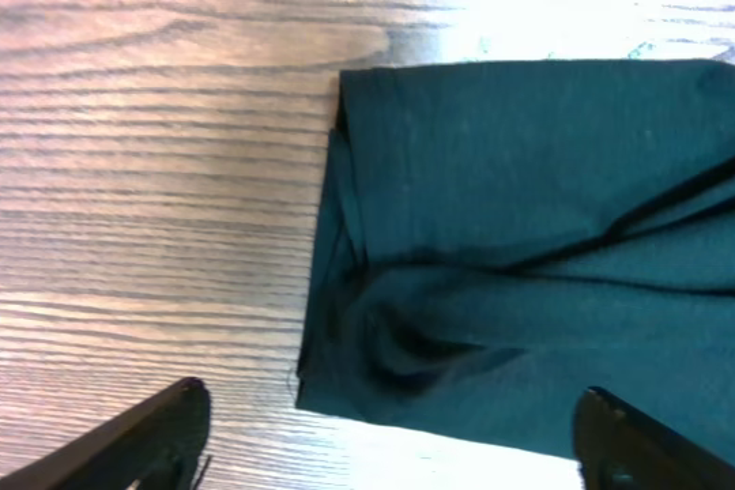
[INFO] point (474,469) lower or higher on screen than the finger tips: lower
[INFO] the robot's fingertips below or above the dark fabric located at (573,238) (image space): below
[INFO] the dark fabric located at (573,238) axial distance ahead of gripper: 9.8 centimetres
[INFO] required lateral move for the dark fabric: right
